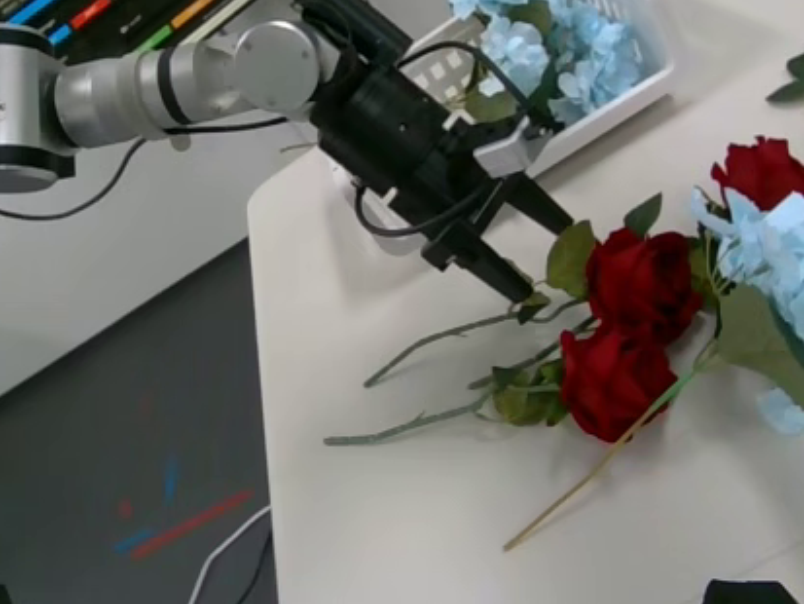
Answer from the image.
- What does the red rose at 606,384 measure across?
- roughly 7.1 centimeters
